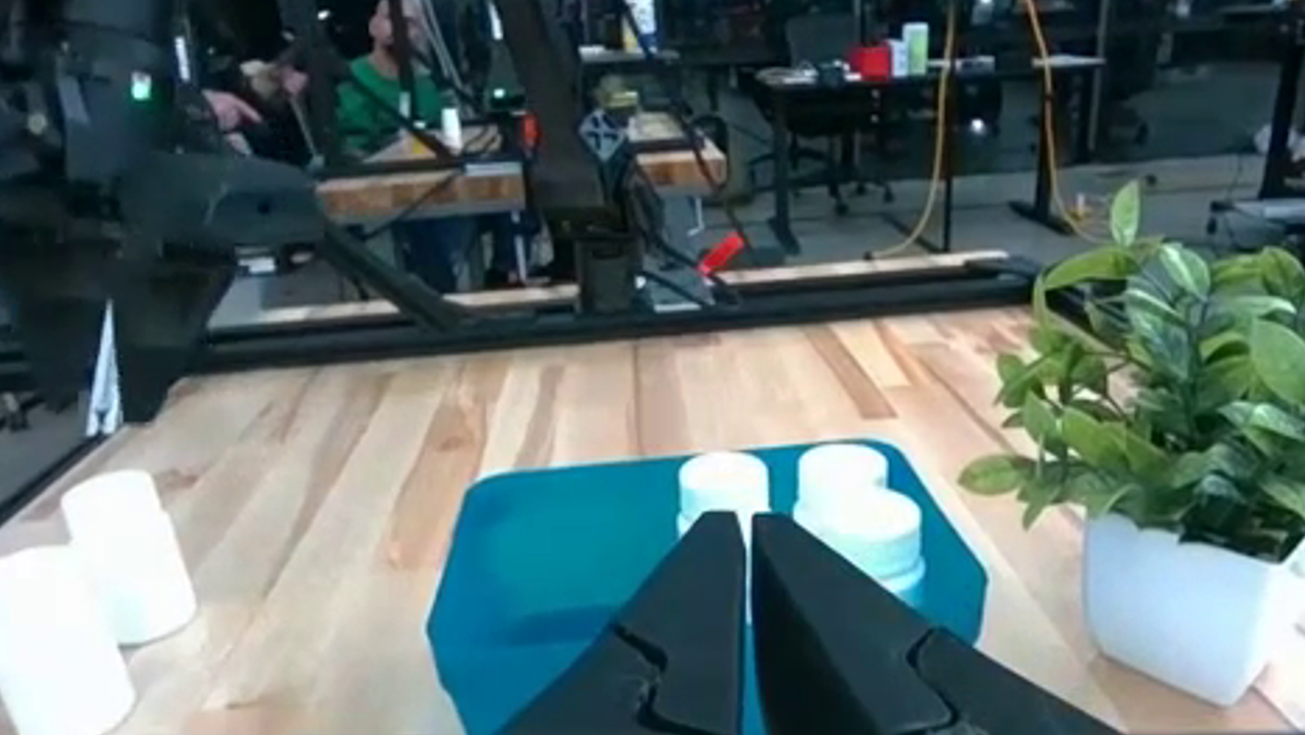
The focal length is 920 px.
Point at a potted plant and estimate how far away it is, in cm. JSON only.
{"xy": [1225, 454], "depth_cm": 29.1}
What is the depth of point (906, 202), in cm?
497.8
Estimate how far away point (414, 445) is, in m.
0.604
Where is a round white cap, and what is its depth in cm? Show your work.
Position in the image: (722, 476)
Endpoints: (680, 486), (767, 486)
Size in pixels = 767 - 680 = 87 px
Actual size ~ 3.6 cm
Depth = focal length * actual size / size in pixels = 920 * 3.6 / 87 = 38.1 cm
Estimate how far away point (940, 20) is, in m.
4.345
